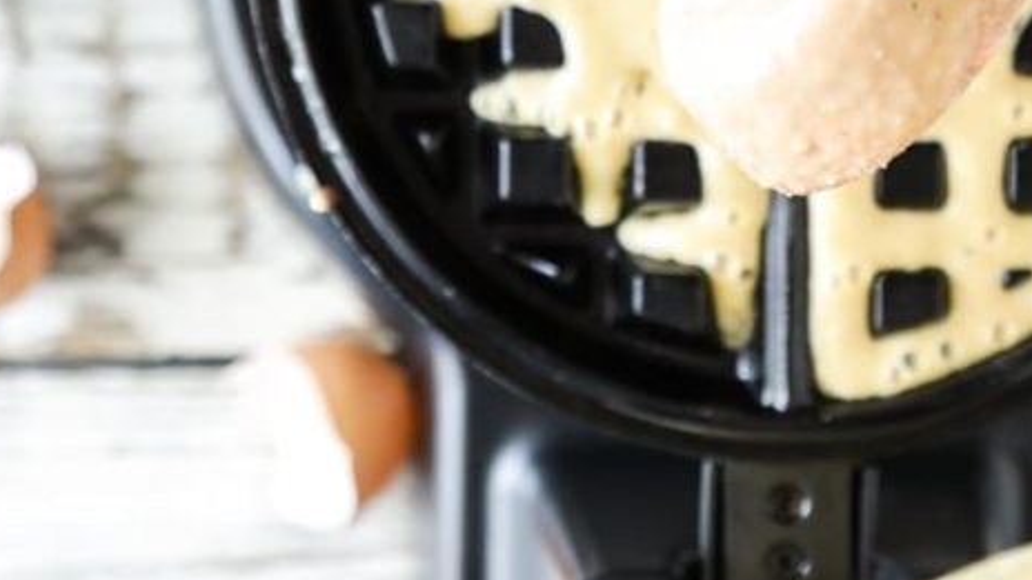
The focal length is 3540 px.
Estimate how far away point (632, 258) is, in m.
0.682
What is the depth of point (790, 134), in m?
0.594
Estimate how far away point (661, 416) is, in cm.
66.4
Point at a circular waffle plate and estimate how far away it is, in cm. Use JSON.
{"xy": [412, 78], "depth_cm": 68.3}
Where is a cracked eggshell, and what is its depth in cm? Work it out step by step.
Location: (328, 425)
Edges: (316, 338), (336, 530)
Size in the image = √((336 - 316)² + (530 - 338)²) = 193 px
Real size ≈ 4.1 cm
Distance from the camera = focal length · real size / size in the image = 3540 · 4.1 / 193 = 75.2 cm
